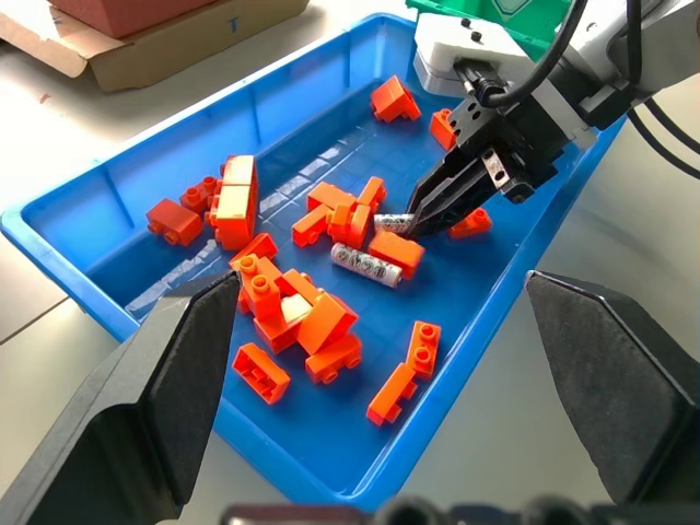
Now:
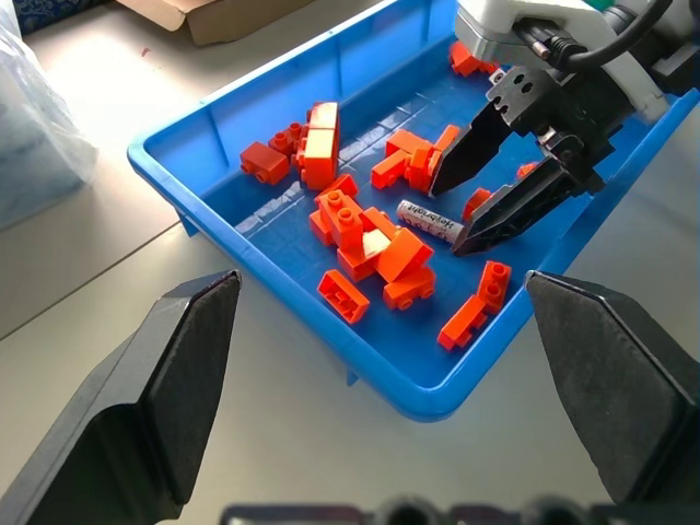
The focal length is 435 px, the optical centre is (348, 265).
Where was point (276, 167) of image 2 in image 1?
[187, 227]
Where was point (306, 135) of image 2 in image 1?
[219, 191]
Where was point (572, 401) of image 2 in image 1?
on the gripper
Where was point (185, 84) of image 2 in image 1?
[94, 132]
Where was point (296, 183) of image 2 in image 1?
[212, 241]
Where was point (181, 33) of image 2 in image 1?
[85, 79]
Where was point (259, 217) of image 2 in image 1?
[168, 283]
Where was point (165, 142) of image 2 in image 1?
[51, 207]
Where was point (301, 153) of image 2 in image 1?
[213, 212]
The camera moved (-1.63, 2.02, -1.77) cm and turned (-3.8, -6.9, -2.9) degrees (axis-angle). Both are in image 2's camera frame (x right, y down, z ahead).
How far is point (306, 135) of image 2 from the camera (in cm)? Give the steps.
Same point in image 1: (219, 191)
Lens distortion: small
Without the rotation = (219, 191) rotated by (3.8, 6.9, 2.9) degrees = (277, 158)
Disparity in x = 277 - 306 = -29 px
Pixels from centre = 277 - 348 = -71 px
Depth = (focal length * move right - pixels from centre * move ahead) / disparity = (435 * (-1.63) - (-71) * (-1.77)) / (-29) = (-709.05 - 125.67) / (-29) = -834.72 / (-29) = 28.8 cm
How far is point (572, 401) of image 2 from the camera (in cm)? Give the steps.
Same point in image 1: it moves with the camera, so can't triangulate
Estimated depth ~ 8.0 cm
